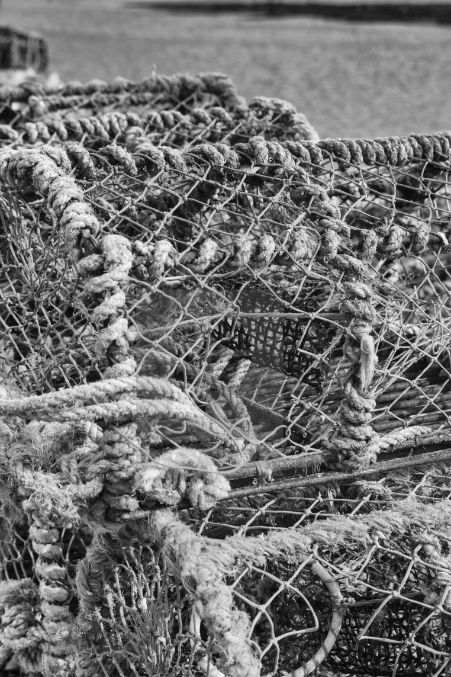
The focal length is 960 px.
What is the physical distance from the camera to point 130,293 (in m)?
2.00

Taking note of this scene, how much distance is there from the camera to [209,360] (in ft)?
7.44

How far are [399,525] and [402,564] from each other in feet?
0.34

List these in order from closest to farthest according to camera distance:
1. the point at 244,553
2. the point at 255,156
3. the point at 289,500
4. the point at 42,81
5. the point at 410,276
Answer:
the point at 244,553 → the point at 289,500 → the point at 255,156 → the point at 410,276 → the point at 42,81

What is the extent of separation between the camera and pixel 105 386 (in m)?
1.46

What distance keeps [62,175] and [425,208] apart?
91 centimetres

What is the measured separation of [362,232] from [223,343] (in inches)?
21.7

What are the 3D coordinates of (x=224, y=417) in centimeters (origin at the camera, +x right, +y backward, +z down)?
(0, -187, 15)

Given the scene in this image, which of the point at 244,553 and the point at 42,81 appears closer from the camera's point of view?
the point at 244,553

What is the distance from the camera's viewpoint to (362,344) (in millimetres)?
1685

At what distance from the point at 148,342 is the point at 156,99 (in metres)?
1.72

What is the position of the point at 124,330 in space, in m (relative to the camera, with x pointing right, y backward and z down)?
(-0.16, -1.50, -0.01)

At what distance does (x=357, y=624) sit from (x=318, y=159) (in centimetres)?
99

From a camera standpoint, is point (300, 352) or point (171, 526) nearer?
point (171, 526)

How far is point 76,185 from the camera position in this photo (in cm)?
171

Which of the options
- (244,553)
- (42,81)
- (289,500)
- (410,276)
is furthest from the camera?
(42,81)

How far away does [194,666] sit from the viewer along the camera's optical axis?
1.67 metres

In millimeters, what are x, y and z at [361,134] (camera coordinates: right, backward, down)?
(1698, -12062, -2542)

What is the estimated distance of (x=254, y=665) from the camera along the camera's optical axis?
51.1 inches

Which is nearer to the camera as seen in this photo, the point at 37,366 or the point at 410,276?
the point at 37,366

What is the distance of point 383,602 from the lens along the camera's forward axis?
150 centimetres

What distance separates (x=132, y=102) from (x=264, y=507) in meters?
2.03

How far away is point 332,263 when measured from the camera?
1844 millimetres
